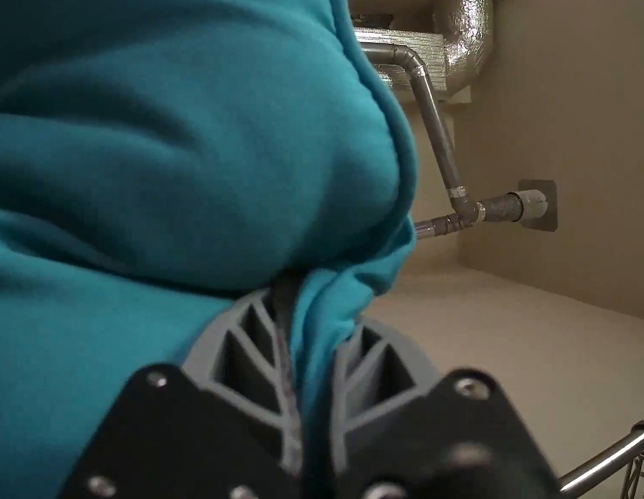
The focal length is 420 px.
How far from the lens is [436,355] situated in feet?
5.752

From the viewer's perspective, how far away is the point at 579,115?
1979mm

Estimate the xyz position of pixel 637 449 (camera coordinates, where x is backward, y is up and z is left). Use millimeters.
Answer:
(-398, -218, -328)

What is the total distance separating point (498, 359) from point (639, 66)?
1.457m

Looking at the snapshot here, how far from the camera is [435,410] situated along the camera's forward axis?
75 millimetres

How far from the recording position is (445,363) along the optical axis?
5.516 feet

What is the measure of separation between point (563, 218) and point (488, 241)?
59.8 cm

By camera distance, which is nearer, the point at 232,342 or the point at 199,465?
the point at 199,465

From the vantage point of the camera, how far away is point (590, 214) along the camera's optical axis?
2.037 metres

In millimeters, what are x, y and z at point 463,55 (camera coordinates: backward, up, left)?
(-2242, 1107, -834)

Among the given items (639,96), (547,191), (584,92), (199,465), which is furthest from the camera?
(547,191)

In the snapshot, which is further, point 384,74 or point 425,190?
point 425,190

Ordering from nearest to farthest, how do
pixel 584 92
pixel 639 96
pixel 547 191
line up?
pixel 639 96, pixel 584 92, pixel 547 191

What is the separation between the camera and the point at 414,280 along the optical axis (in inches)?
107.54

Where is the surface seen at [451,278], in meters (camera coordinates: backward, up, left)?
(-2.776, -0.199, -0.859)

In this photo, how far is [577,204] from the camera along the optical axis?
6.881 ft

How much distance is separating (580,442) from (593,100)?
5.320 ft

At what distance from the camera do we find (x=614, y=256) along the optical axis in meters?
1.946

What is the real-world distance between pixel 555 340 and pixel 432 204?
4.380 ft

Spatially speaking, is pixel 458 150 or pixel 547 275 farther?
pixel 458 150

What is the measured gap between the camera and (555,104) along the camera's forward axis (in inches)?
82.37

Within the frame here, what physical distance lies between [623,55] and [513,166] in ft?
2.877

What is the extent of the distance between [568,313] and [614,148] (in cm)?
84.1
